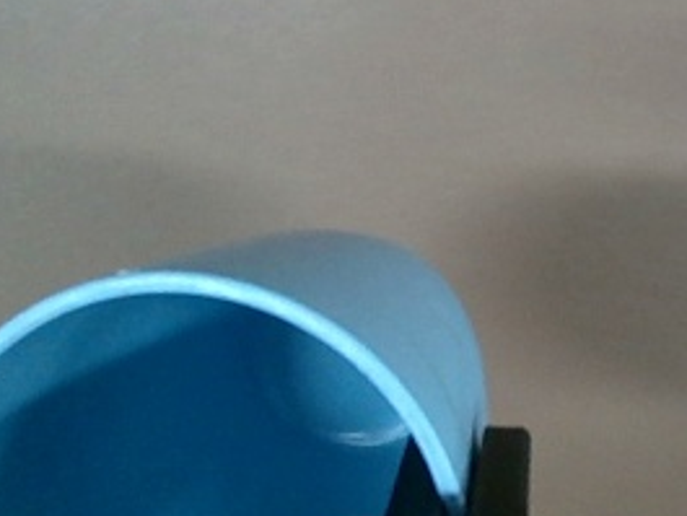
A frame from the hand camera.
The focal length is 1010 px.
the small light-blue cup seen at 190,447 z-depth: 19.7 cm
